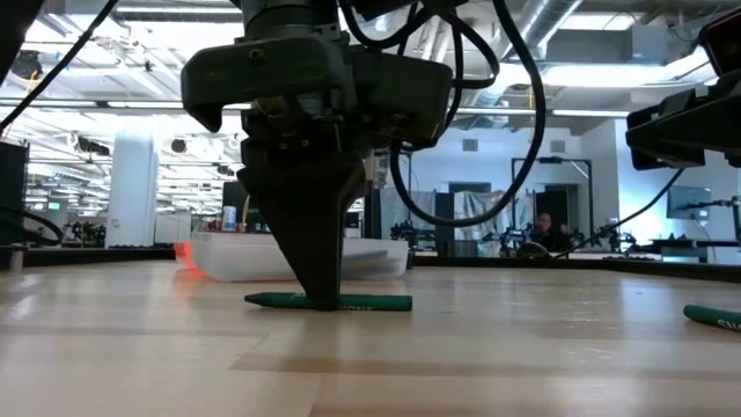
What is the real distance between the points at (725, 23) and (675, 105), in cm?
6.2
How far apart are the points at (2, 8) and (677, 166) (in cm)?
59.2
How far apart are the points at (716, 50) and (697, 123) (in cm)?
9.8
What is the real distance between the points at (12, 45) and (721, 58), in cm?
61.1
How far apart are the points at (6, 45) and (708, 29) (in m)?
0.601
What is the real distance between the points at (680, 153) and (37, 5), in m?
0.564
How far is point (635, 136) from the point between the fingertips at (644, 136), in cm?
1.1
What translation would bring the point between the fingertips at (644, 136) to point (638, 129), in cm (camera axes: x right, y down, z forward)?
0.4, -0.7, 1.1
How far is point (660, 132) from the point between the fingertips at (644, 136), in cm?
1.4
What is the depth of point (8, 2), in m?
0.336
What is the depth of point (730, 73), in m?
0.289
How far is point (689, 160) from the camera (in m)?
0.283
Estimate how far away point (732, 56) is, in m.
0.282
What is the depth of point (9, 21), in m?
0.344
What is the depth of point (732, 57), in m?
0.282
